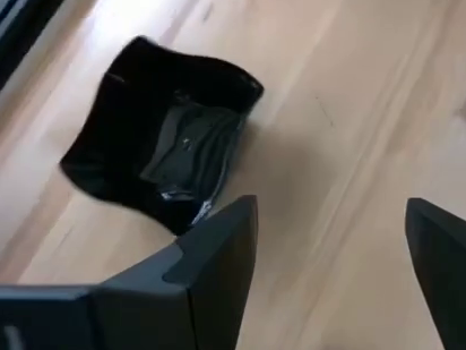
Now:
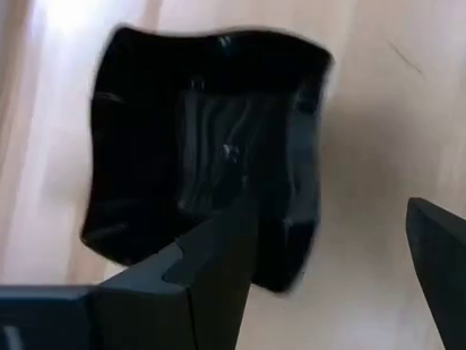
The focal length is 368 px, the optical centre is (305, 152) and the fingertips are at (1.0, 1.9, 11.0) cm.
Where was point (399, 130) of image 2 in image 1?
[309, 160]
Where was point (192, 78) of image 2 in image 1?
[180, 89]
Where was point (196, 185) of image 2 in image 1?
[155, 158]
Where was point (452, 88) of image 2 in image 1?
[350, 142]
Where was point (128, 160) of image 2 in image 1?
[114, 124]
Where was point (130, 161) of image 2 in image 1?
[115, 125]
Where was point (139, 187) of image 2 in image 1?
[115, 145]
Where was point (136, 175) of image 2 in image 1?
[116, 135]
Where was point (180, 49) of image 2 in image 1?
[174, 61]
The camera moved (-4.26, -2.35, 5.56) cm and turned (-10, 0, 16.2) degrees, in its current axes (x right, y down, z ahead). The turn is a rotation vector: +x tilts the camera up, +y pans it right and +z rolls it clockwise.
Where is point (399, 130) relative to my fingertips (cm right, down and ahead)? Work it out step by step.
In image 1: (309, 160)
Lens distortion: small
Corrected for the turn = (309, 160) rotated by (10, 0, -16.2) degrees = (302, 95)
Parallax in x = 302 - 399 = -97 px
Pixels from centre = 302 - 305 = -3 px
Depth = (focal length × move right - pixels from centre × move ahead) / parallax = (368 × (-4.26) - (-3) × 5.56) / (-97) = (-1567.68 - (-16.68)) / (-97) = -1551 / (-97) = 16.0 cm
Right of the camera = (x - centre x) × depth / focal length = (399 - 305) × 16.0 / 368 = 4.1 cm
Down from the camera = (y - centre y) × depth / focal length = (130 - 152) × 16.0 / 368 = -1.0 cm
Offset = (right, down, depth) - fingertips = (4.1, -1.0, 16.0) - (1.0, 1.9, 11.0) = (3.1, -2.9, 5.0) cm
Would the fingertips close on that exact spot? no
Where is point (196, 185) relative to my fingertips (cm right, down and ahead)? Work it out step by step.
In image 1: (155, 158)
Lens distortion: small
Corrected for the turn = (155, 158) rotated by (10, 0, -16.2) degrees = (153, 136)
Parallax in y = 136 - 185 = -49 px
Pixels from centre = 136 - 152 = -16 px
Depth = (focal length × move down - pixels from centre × move ahead) / parallax = (368 × (-2.35) - (-16) × 5.56) / (-49) = (-864.8 - (-88.96)) / (-49) = -775.84 / (-49) = 15.8 cm
Right of the camera = (x - centre x) × depth / focal length = (196 - 305) × 15.8 / 368 = -4.7 cm
Down from the camera = (y - centre y) × depth / focal length = (185 - 152) × 15.8 / 368 = 1.4 cm
Offset = (right, down, depth) - fingertips = (-4.7, 1.4, 15.8) - (1.0, 1.9, 11.0) = (-5.7, -0.5, 4.8) cm
Would the fingertips close on that exact spot? no
